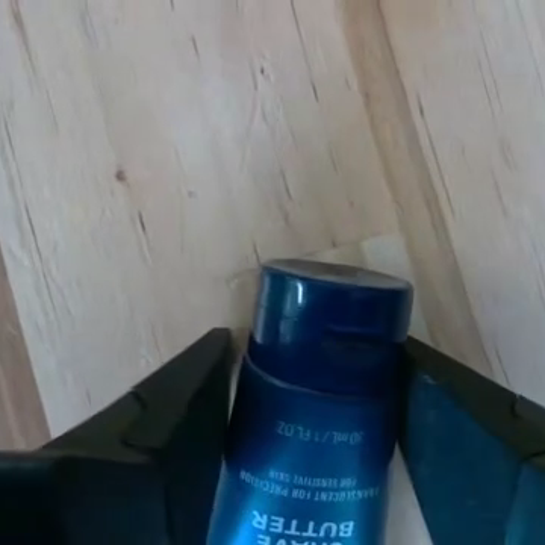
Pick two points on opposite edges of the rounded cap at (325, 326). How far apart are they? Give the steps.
True size ≈ 2.8 cm
Edge pixels: (256, 314), (402, 340)
Apparent size = √((402 - 256)² + (340 - 314)²) = 148 px
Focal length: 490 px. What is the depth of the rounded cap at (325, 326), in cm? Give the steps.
Distance from the camera = focal length × true size / apparent size = 490 × 2.8 / 148 = 9.3 cm
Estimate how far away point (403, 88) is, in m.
0.106
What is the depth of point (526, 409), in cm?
7.0
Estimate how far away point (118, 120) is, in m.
0.104
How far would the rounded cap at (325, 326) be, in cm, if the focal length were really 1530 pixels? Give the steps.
Distance from the camera = focal length × true size / apparent size = 1530 × 2.8 / 148 = 28.9 cm
